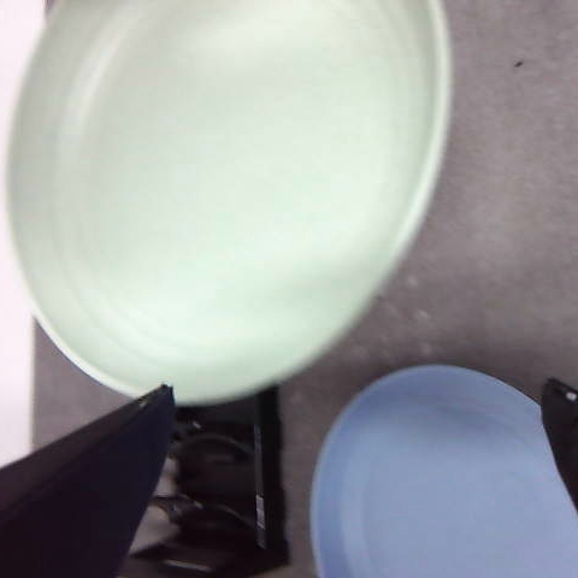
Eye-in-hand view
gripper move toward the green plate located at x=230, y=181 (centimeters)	left by 5.8, then up by 3.1, then forward by 13.8
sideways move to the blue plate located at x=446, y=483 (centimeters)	right by 1.2
